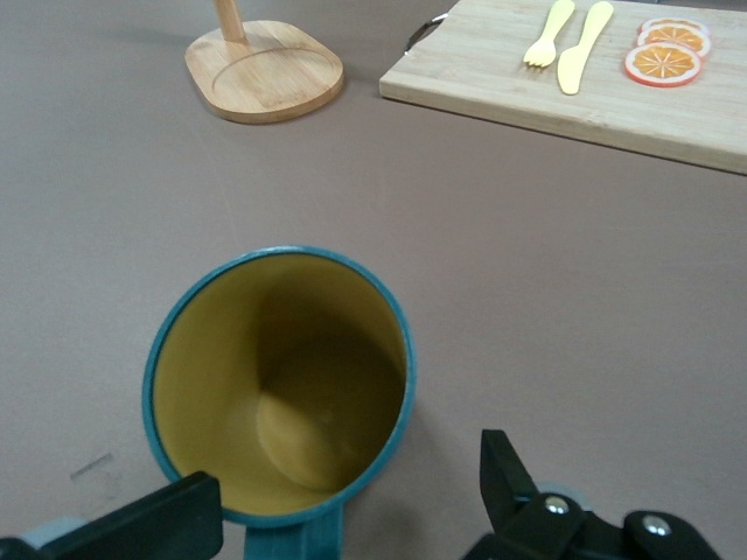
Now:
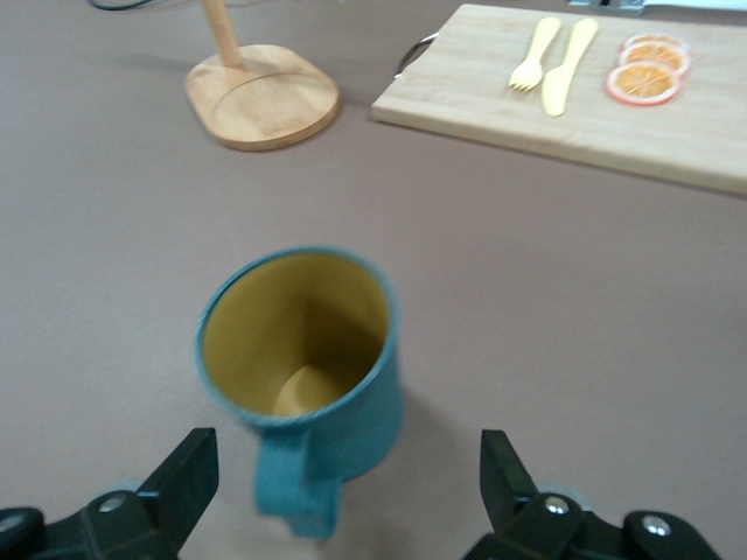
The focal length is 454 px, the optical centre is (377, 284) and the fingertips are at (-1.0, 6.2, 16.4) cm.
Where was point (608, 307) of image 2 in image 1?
[623, 291]
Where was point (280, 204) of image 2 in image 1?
[279, 177]
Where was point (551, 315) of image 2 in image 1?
[562, 300]
